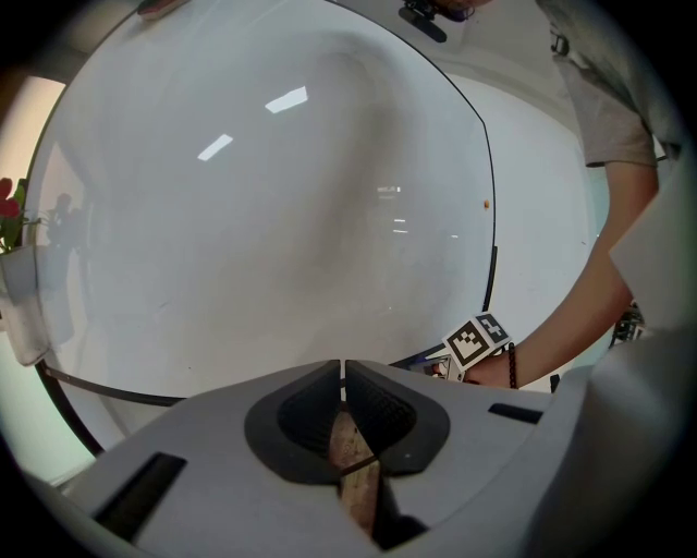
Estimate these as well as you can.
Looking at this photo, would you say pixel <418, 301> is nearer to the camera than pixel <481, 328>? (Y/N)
N
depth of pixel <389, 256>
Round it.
10 in
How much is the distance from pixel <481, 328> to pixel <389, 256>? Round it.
7 in
